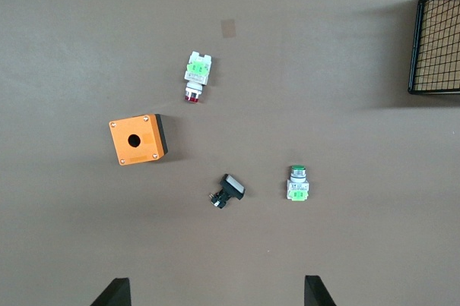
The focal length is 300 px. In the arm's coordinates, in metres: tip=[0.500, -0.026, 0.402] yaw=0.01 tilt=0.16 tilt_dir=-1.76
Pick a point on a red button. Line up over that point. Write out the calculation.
Red button: at (195, 76)
Going straight down, the gripper lands at: (239, 150)
Gap right in the image ≈ -0.071 m
Gap up in the image ≈ 0.137 m
Image right, in the arm's axes = (cos(yaw), sin(yaw)) = (cos(0.01), sin(0.01)) = (1.000, 0.010)
Image up, in the arm's axes = (-sin(yaw), cos(yaw)) = (-0.010, 1.000)
Move = gap right × image right + gap up × image up = -0.071 × (1.000, 0.010) + 0.137 × (-0.010, 1.000) = (-0.072, 0.136) m
Goal = tip + move = (0.500, -0.026) + (-0.072, 0.136) = (0.428, 0.110) m
Distance to move = √((-0.072)² + 0.136²) = 0.154 m
Lined up already (within 0.02 m)? 0.154 ≥ 0.02, so no
